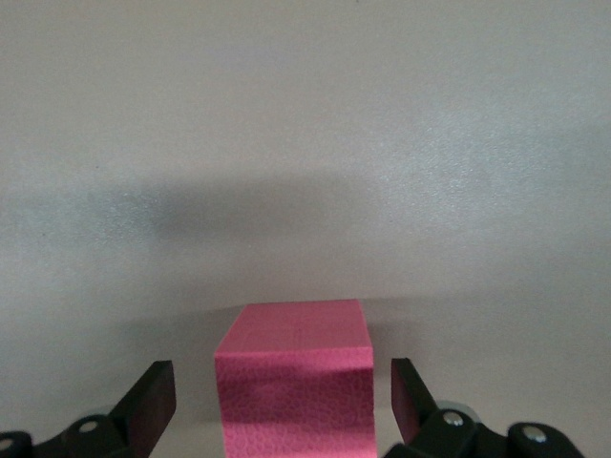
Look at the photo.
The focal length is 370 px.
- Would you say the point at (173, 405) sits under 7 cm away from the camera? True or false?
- false
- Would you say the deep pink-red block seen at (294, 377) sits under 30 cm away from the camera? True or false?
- true
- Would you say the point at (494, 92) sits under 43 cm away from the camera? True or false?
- true
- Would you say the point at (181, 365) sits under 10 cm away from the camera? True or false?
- false
